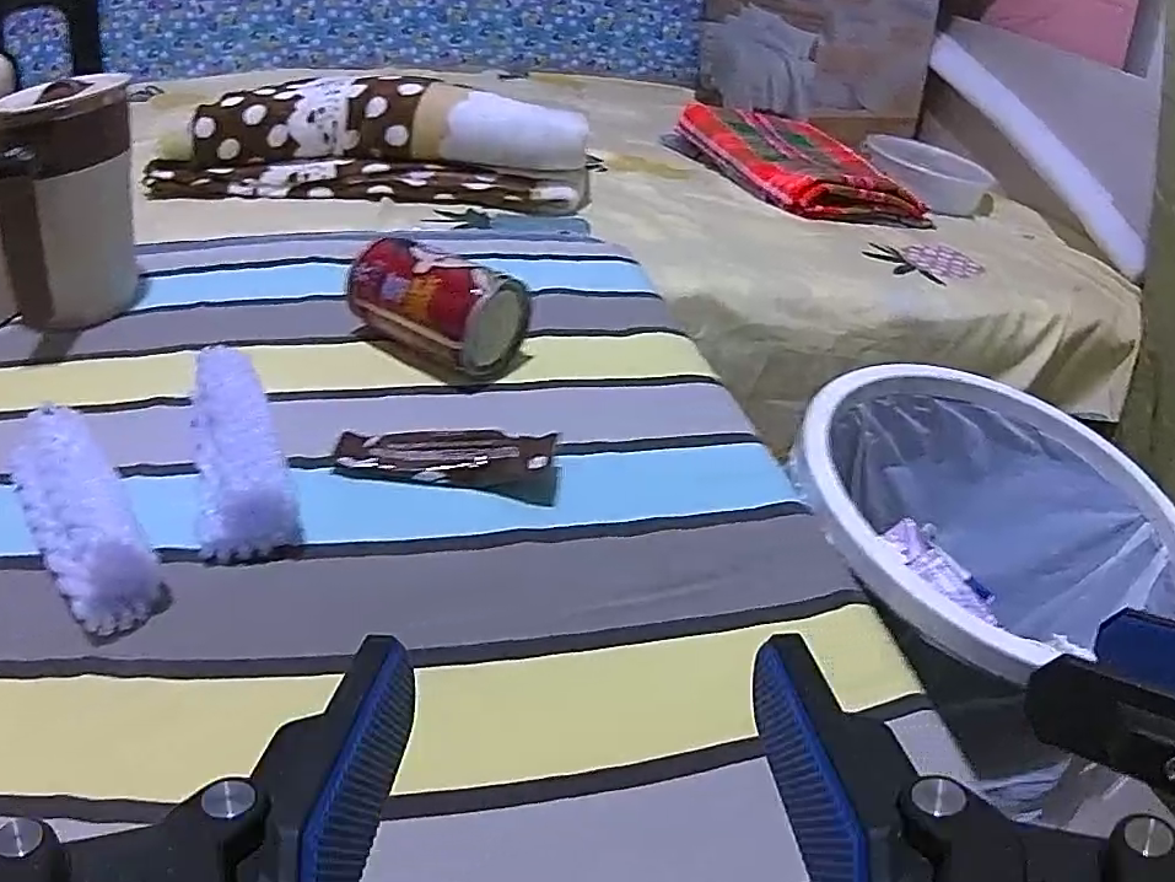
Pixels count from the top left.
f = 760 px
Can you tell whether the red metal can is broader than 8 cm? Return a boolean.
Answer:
False
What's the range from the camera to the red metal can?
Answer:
That's 33.7 cm.
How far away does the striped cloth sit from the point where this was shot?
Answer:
Its depth is about 22.1 cm.
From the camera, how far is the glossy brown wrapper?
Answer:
Its depth is about 29.7 cm.
